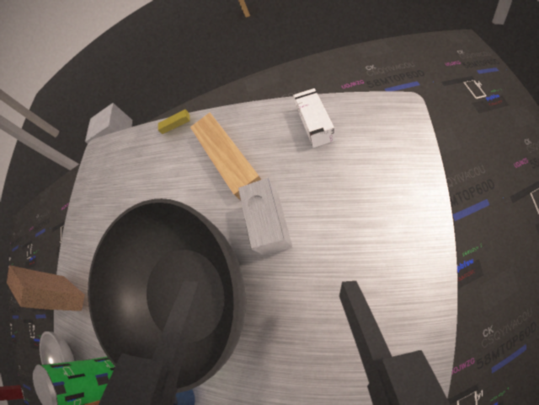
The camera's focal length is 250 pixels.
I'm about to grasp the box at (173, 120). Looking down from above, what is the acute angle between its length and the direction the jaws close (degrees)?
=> 14
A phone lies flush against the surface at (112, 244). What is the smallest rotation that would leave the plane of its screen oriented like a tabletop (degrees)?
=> 82
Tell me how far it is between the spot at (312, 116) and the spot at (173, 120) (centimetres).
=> 20.7
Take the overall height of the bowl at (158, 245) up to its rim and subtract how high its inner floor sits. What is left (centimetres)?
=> 6.3
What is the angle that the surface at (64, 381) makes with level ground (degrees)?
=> 90
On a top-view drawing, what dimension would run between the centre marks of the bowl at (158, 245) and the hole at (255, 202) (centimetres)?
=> 13.5
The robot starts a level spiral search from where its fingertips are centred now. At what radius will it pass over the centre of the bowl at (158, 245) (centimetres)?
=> 13.2
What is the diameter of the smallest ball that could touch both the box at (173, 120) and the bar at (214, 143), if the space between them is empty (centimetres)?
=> 3.7
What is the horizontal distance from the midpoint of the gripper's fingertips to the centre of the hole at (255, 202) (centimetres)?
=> 8.3
